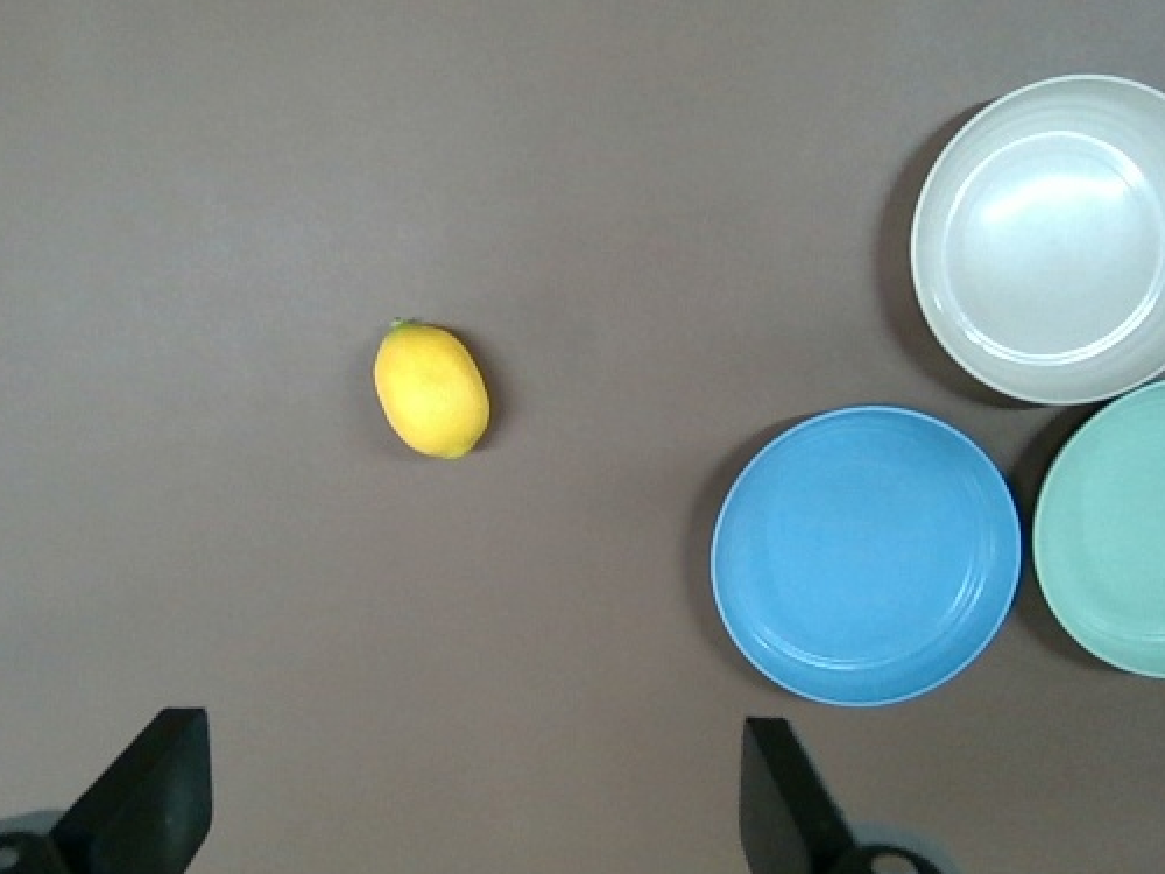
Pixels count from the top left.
Prompt: Which is smaller in the real world: the blue plate located at (865, 537) or the lemon? Return JSON.
Response: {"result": "lemon"}

Prompt: is the lemon down or up from the blue plate located at (865, 537) in the photo? one word answer
Return JSON.
Response: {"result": "up"}

Prompt: Horizontally in the image, is the mint green plate located at (1156, 502) on the left or the right of the lemon? Return JSON.
Response: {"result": "right"}

Prompt: The blue plate located at (865, 537) is the destination. Which way should the mint green plate located at (1156, 502) be pushed: left or right? Return JSON.
Response: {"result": "left"}

